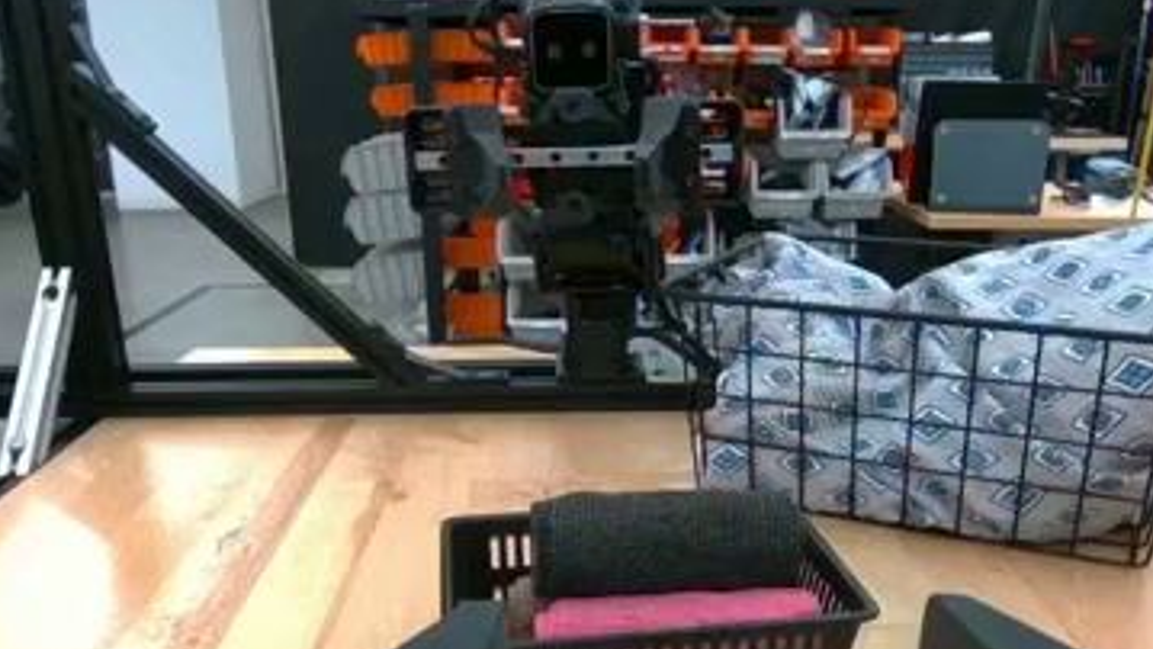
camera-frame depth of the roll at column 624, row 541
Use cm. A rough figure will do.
39 centimetres
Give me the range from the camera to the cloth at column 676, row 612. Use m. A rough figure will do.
0.39 metres
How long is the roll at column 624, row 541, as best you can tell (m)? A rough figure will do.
0.10 metres
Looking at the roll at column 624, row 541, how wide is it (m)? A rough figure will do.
0.04 metres
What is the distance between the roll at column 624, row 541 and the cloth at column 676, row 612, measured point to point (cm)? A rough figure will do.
3 centimetres
